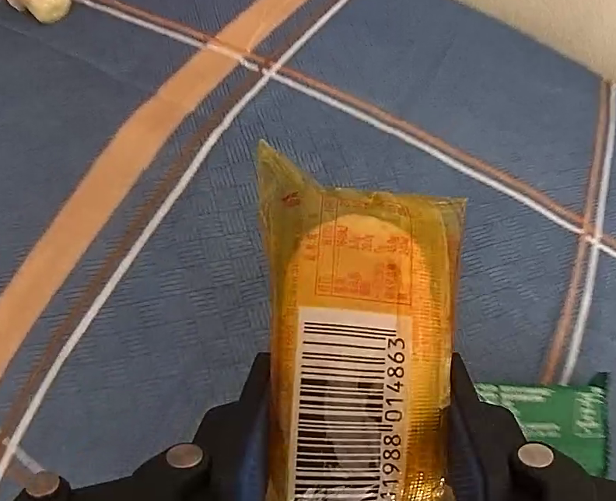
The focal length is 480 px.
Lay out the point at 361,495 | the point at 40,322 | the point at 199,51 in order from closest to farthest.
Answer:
the point at 361,495
the point at 40,322
the point at 199,51

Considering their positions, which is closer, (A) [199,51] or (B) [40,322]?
(B) [40,322]

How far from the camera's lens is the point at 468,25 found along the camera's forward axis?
0.969 feet

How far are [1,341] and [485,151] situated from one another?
257 mm

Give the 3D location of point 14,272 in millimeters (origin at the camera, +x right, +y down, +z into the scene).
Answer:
(-134, 10, 188)

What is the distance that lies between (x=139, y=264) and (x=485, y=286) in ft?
0.51

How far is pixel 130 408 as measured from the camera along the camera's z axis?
17.3 cm

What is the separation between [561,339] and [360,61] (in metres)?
0.19

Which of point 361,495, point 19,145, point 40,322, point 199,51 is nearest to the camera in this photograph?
point 361,495

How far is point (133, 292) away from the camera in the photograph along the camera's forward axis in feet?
0.63

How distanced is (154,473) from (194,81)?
21.6 centimetres

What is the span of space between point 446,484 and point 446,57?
0.26 m

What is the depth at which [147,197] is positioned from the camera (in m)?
0.21

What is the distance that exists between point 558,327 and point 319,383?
16.1cm

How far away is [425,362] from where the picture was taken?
9.6 cm

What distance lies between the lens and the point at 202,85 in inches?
9.53

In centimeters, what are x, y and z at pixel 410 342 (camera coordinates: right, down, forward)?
(2.1, 1.9, 9.6)

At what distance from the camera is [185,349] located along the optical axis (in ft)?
0.61

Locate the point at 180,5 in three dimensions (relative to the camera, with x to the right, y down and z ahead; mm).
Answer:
(-85, -156, 273)

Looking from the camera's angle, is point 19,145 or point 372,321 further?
point 19,145

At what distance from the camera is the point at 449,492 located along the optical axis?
0.305 ft

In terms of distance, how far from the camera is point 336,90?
0.820 feet

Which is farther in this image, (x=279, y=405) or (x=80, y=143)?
(x=80, y=143)
